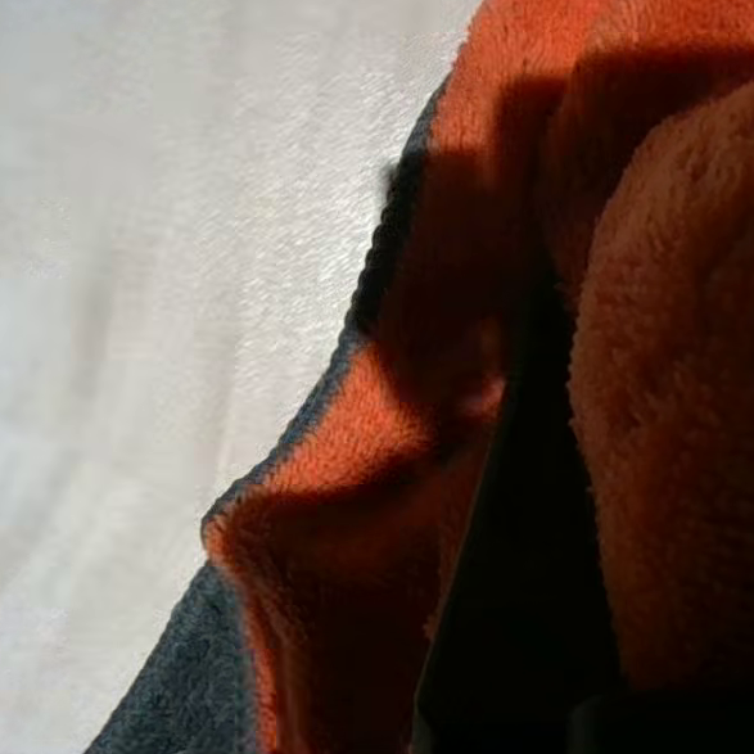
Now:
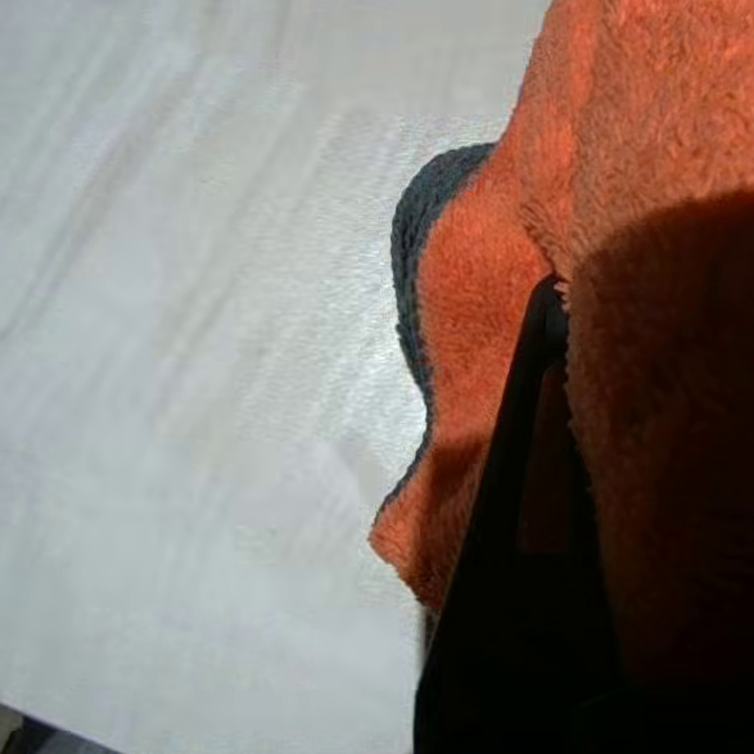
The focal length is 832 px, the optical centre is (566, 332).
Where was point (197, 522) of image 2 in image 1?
out of view
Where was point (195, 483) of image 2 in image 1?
out of view
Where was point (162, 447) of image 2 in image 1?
out of view
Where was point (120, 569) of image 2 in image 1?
out of view
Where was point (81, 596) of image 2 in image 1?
out of view
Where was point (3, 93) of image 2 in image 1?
out of view
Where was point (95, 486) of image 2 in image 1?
out of view
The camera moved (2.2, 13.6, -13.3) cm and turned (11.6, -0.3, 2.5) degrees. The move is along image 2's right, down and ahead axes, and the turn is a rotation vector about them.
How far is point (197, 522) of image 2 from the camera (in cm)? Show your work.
Match in image 1: out of view, so can't triangulate
Estimated depth ≈ 24.7 cm
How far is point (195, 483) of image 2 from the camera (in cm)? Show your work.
Match in image 1: out of view, so can't triangulate
Estimated depth ≈ 24.8 cm
